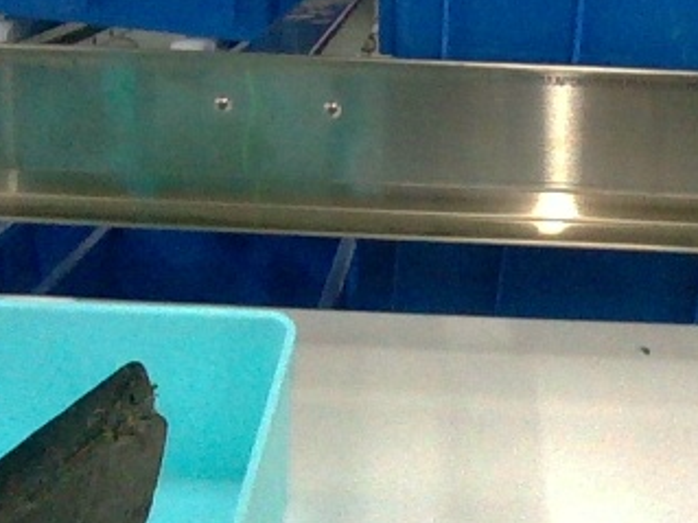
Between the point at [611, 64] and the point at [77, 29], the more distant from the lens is the point at [77, 29].
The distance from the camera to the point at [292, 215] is 478 mm.
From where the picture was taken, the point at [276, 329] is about 393 mm away.
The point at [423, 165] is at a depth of 455 mm.
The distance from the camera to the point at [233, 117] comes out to 457 mm.
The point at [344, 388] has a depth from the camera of 487 mm.
